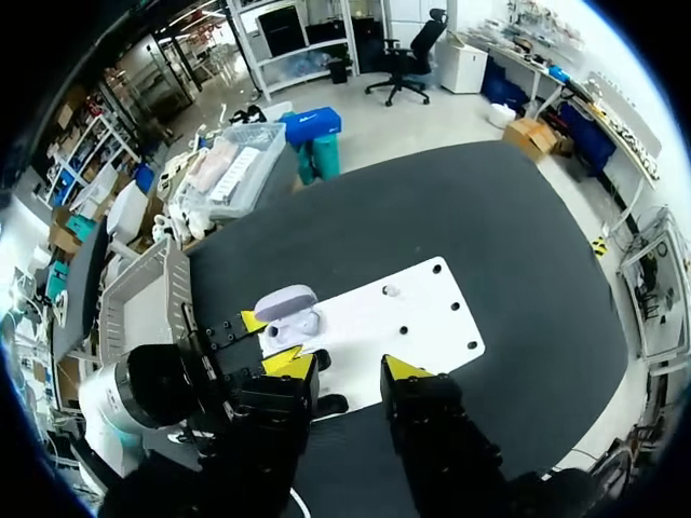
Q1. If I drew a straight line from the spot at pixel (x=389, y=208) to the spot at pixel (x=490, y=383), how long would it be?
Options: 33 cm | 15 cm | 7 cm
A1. 33 cm

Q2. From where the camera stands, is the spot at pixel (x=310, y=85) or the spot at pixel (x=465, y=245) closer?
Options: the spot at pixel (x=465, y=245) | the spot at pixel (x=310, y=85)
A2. the spot at pixel (x=465, y=245)

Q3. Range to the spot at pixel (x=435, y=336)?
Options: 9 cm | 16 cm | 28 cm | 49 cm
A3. 28 cm

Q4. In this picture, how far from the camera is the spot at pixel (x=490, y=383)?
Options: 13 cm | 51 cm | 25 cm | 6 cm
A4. 25 cm

